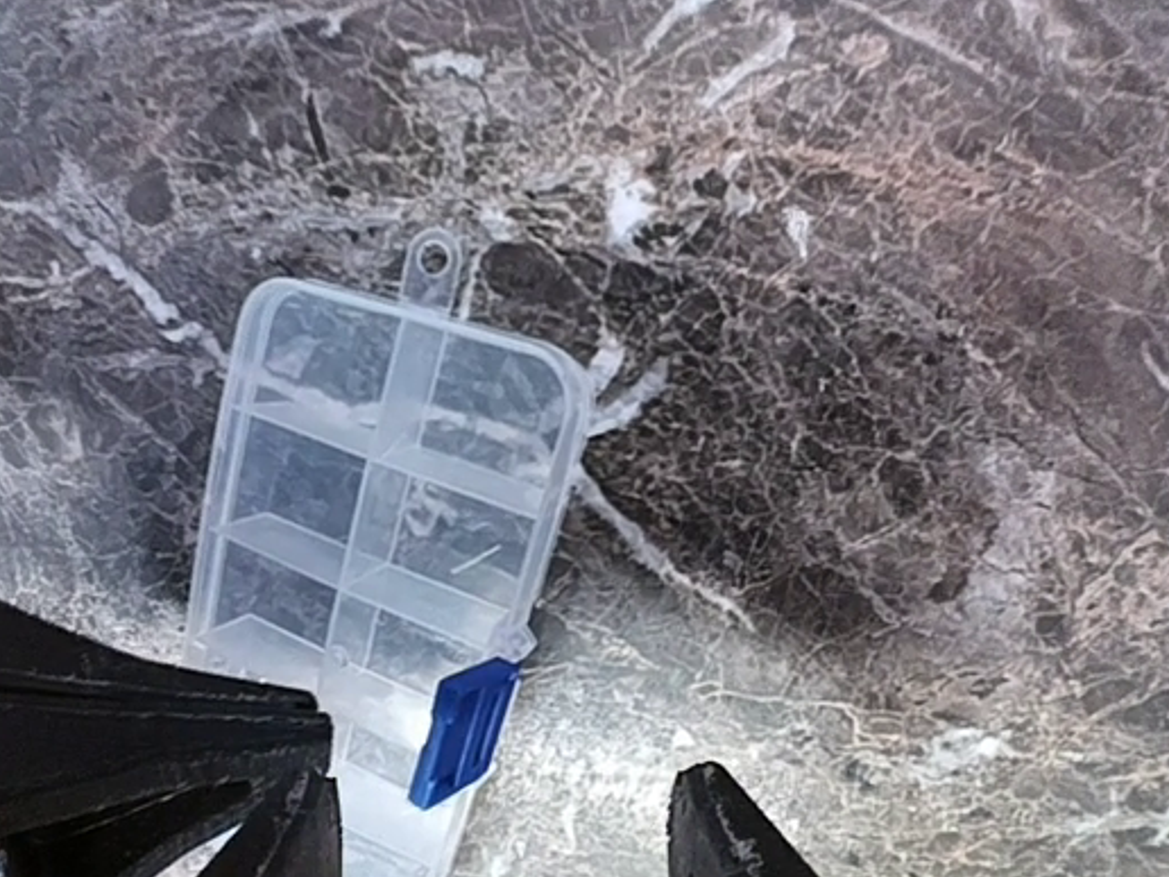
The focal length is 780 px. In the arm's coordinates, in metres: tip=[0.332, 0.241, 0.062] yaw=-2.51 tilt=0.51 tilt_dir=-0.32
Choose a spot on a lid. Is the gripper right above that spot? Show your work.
Lid: pixel (399, 443)
Where the gripper would land: (588, 673)
Gap right in the picture ~ -0.038 m
Gap up in the picture ~ 0.044 m
Picture right, in the arm's axes = (cos(yaw), sin(yaw)) = (cos(-2.51), sin(-2.51)) = (-0.807, -0.590)
Picture up, in the arm's axes = (-sin(yaw), cos(yaw)) = (0.590, -0.807)
Move = gap right * picture right + gap up * picture up = -0.038 * (-0.807, -0.590) + 0.044 * (0.590, -0.807) = (0.057, -0.013) m
Target = tip + move = (0.332, 0.241) + (0.057, -0.013) = (0.389, 0.228) m
Length of the move = sqrt(0.057**2 + (-0.013)**2) = 0.058 m
Lined up (within 0.02 m)? 0.058 >= 0.02, so no
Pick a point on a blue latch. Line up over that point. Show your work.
Blue latch: pixel (470, 703)
Where the gripper would land: (588, 673)
Gap right in the picture ~ -0.013 m
Gap up in the picture ~ 0.004 m
Picture right, in the arm's axes = (cos(yaw), sin(yaw)) = (cos(-2.51), sin(-2.51)) = (-0.807, -0.590)
Picture up, in the arm's axes = (-sin(yaw), cos(yaw)) = (0.590, -0.807)
Move = gap right * picture right + gap up * picture up = -0.013 * (-0.807, -0.590) + 0.004 * (0.590, -0.807) = (0.013, 0.004) m
Target = tip + move = (0.332, 0.241) + (0.013, 0.004) = (0.345, 0.245) m
Length of the move = sqrt(0.013**2 + 0.004**2) = 0.014 m
Lined up before moving (within 0.02 m)? 0.014 < 0.02, so yes
